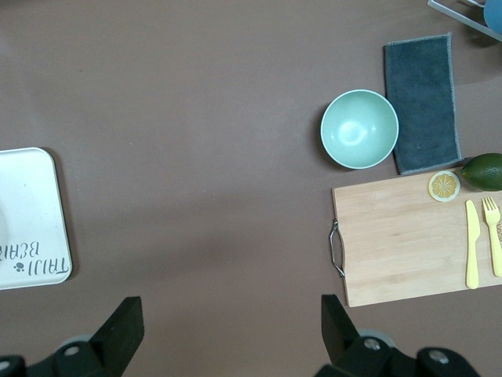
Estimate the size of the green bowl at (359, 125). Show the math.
True size ≈ 13.5 cm
Opposite edges: (359, 89), (359, 168)
Apparent size = 168 - 89 = 79 px
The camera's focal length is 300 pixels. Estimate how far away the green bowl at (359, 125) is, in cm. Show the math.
Depth = focal length × true size / apparent size = 300 × 13.5 / 79 = 51.3 cm
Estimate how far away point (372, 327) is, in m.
0.603
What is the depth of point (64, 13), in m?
0.547
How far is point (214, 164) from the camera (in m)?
0.575
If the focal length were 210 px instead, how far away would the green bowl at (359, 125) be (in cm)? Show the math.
Depth = focal length × true size / apparent size = 210 × 13.5 / 79 = 35.9 cm
